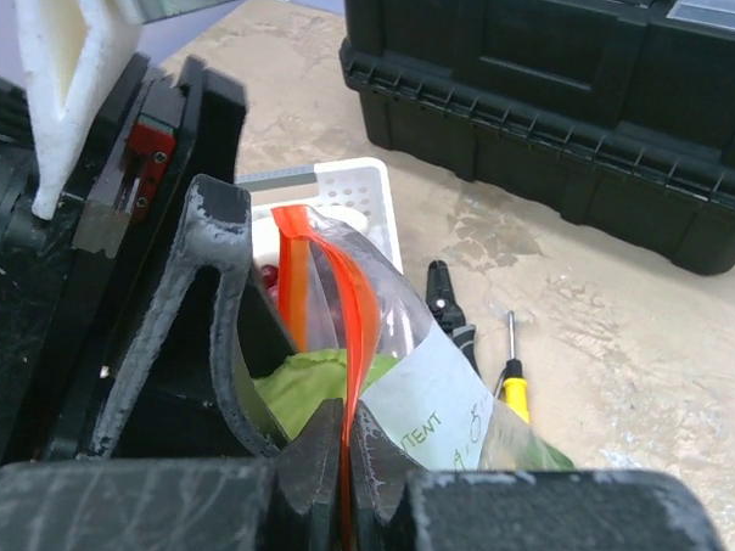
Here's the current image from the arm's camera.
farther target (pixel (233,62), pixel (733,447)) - pixel (233,62)
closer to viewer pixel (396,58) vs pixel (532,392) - pixel (532,392)
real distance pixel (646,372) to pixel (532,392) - 0.093 m
